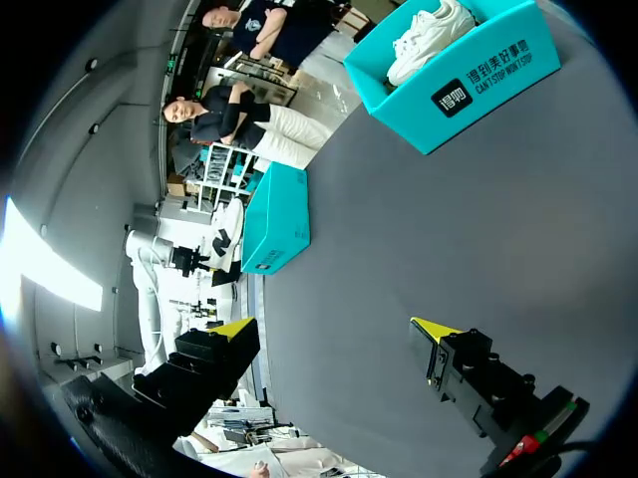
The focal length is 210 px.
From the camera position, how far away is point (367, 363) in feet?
1.222

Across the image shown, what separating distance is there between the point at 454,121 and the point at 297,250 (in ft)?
1.846

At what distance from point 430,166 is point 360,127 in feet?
0.912

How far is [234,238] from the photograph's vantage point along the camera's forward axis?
2.113 ft

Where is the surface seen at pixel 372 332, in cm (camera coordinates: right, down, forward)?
(7.3, 17.0, 37.9)

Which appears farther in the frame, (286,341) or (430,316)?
(286,341)

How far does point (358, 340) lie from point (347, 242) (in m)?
0.221

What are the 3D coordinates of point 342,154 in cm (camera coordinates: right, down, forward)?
(2.2, -25.8, 56.0)

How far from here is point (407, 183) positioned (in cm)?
36.2

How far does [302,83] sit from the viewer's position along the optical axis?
3958mm

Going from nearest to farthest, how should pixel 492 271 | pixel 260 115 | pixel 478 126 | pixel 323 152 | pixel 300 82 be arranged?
pixel 492 271, pixel 478 126, pixel 323 152, pixel 260 115, pixel 300 82

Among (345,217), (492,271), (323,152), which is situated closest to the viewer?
(492,271)

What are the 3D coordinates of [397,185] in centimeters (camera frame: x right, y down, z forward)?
(12.1, -11.5, 38.2)

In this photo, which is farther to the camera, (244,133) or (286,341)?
(244,133)

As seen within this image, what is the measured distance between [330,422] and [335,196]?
636mm

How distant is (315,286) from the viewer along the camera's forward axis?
0.575 meters

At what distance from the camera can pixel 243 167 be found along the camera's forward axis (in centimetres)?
337.7

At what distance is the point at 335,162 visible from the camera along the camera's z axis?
58.7 cm

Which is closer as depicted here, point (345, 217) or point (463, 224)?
point (463, 224)

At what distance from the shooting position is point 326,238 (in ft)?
1.853

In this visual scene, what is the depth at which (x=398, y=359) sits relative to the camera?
12.47 inches

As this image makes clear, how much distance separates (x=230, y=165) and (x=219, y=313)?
2.876 m

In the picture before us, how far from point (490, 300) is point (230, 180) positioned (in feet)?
14.463
